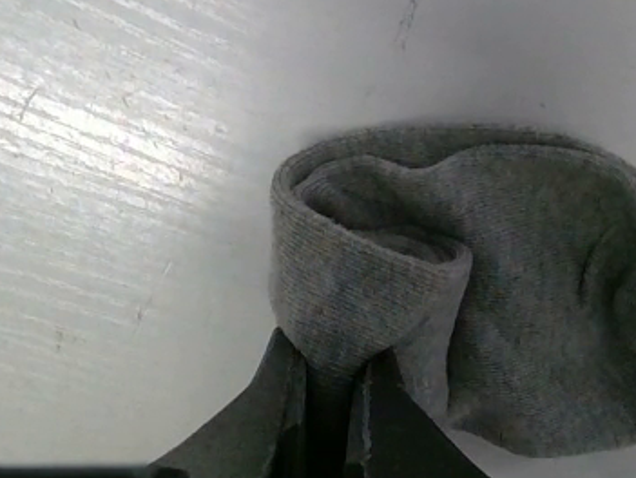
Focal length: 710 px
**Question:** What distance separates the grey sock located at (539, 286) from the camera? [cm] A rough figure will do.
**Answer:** Approximately 16 cm.

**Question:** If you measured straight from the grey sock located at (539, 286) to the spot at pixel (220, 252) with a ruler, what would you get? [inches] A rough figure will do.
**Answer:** Approximately 3 in.

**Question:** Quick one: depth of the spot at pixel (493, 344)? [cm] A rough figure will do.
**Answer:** Approximately 16 cm.

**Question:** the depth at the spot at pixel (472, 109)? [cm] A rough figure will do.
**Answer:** Approximately 15 cm.

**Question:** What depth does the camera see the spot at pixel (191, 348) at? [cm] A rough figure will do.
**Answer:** Approximately 18 cm.

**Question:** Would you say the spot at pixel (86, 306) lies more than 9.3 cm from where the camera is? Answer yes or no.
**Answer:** Yes.

